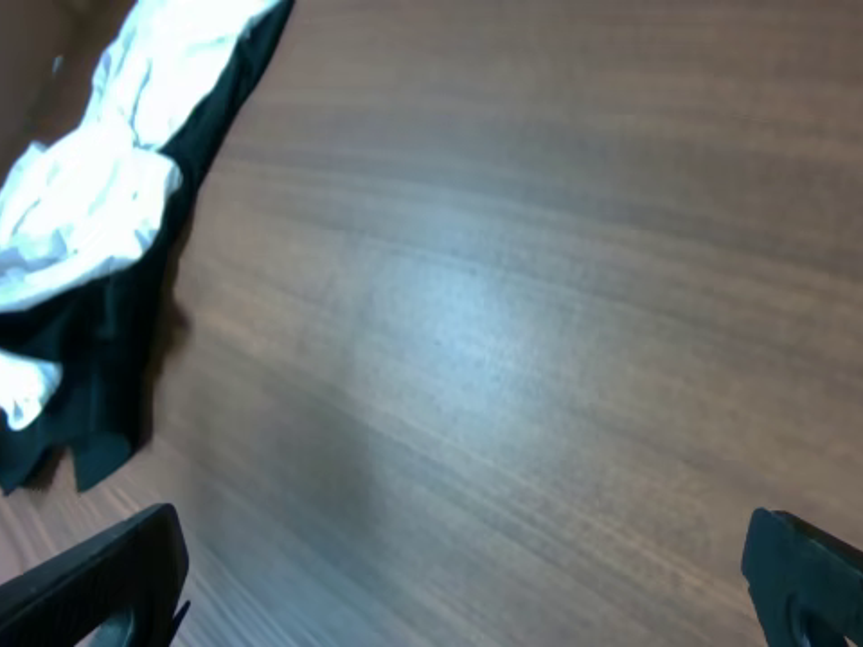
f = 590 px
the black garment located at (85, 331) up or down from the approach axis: Down.
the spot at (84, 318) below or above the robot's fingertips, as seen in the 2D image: Above.
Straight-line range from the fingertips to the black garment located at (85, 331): 44 centimeters.
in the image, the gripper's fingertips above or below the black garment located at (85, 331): Below.
